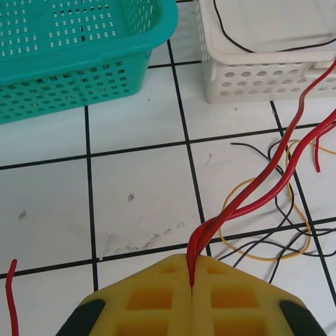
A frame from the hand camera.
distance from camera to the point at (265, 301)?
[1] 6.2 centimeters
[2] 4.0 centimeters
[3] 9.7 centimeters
1

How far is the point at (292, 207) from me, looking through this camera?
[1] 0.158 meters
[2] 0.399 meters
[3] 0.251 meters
3

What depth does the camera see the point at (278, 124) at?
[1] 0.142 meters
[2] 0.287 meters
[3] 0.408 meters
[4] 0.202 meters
2

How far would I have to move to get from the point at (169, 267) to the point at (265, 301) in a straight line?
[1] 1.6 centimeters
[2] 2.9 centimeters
2

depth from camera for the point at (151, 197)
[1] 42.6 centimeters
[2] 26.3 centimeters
2

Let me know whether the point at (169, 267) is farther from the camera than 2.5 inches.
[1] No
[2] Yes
2

